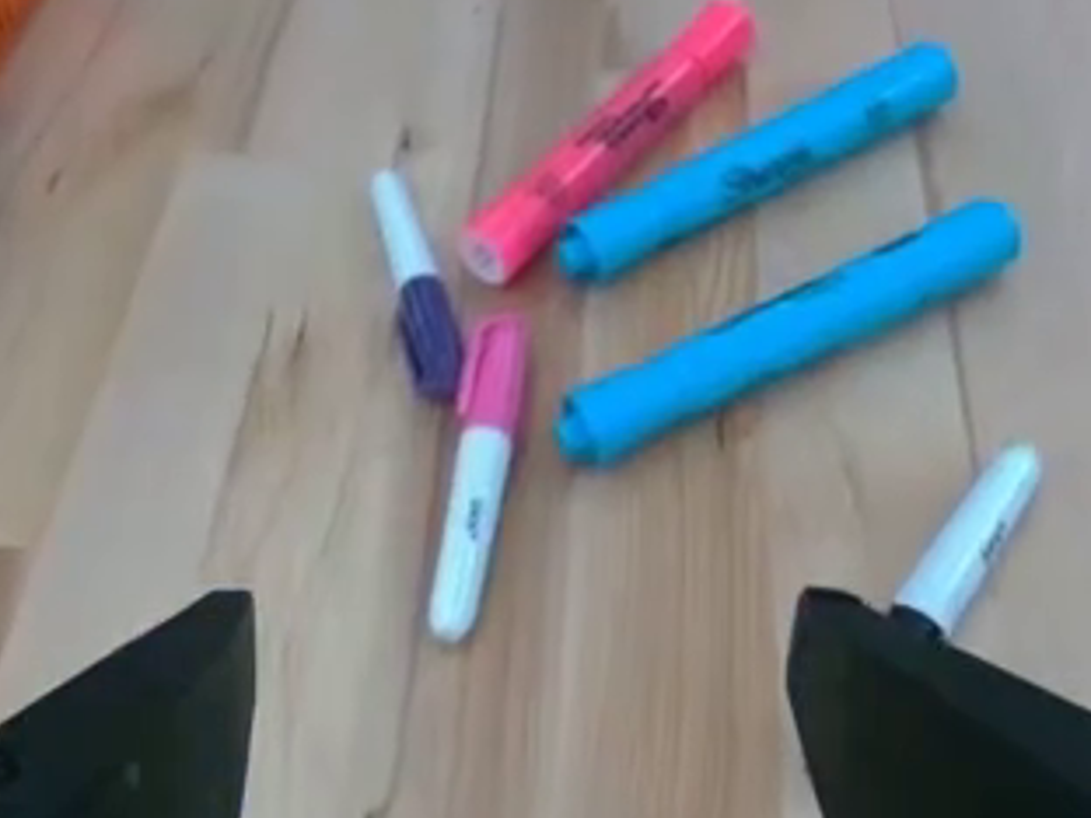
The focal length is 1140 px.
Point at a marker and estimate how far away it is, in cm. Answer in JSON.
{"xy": [896, 92], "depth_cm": 30.2}
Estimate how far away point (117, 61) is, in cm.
40.9
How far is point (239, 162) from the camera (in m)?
0.360
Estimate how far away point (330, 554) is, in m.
0.267
